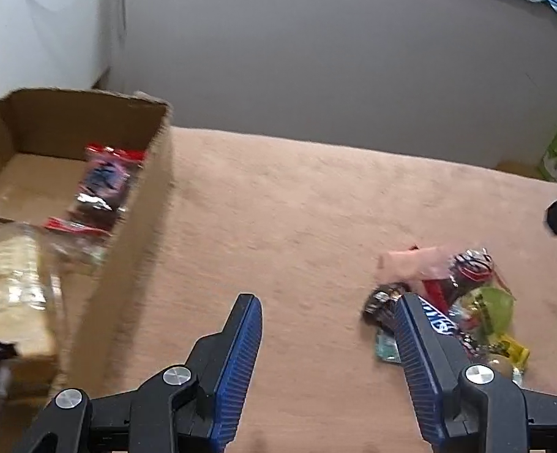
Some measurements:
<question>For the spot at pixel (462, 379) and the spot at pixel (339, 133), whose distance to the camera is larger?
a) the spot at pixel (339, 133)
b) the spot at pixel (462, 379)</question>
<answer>a)</answer>
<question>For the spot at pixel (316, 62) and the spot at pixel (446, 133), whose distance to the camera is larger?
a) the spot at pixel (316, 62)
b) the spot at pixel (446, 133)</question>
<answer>b)</answer>
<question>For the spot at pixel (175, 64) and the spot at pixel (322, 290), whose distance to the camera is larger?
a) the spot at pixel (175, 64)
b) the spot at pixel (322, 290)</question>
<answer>a)</answer>
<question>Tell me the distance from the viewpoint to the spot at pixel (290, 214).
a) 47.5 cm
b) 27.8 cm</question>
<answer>b)</answer>
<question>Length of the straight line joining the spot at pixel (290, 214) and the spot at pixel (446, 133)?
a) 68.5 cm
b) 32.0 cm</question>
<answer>a)</answer>
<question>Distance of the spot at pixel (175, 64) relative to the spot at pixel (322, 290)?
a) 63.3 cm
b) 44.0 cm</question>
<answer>a)</answer>
